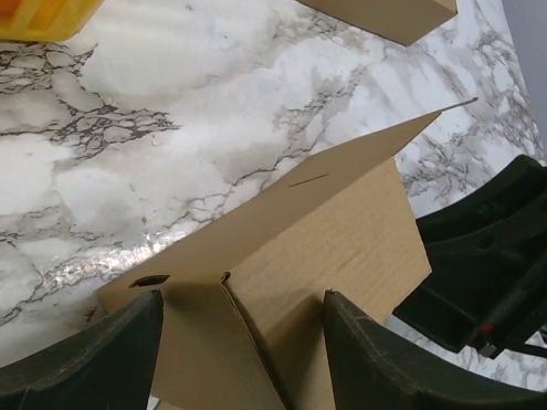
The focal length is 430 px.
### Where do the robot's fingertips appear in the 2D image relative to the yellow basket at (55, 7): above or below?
below

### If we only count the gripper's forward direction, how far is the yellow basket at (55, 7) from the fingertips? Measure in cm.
about 10.5 cm

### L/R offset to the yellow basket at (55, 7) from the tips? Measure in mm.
left 76 mm

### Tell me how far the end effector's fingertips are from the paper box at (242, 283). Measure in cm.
about 2.0 cm

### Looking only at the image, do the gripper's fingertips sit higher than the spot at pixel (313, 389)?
yes

